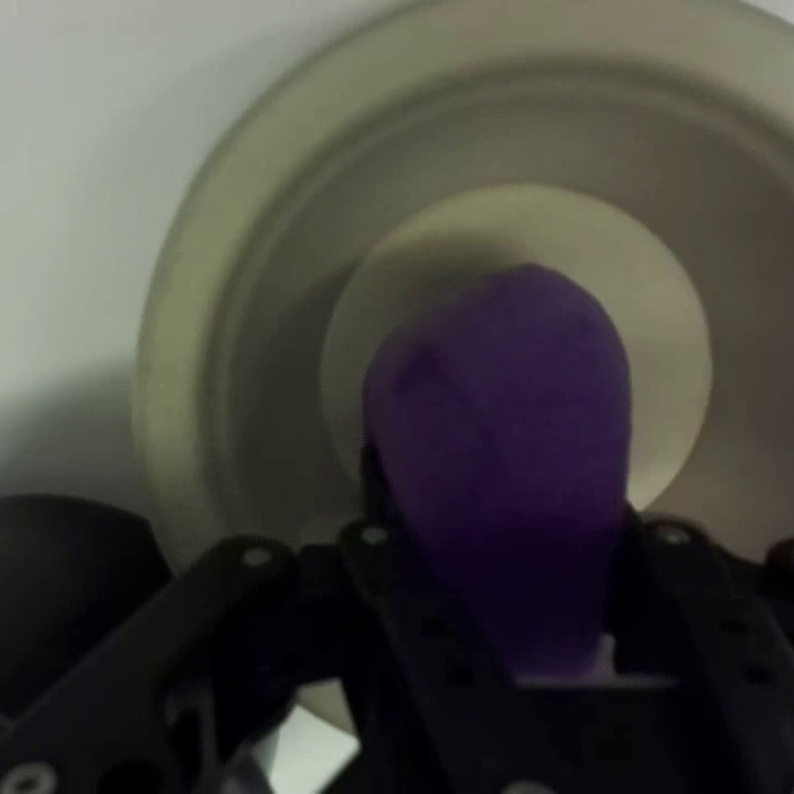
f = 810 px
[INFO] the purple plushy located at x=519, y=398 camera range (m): 0.133
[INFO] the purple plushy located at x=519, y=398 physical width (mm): 40
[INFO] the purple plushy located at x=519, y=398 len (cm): 5.7
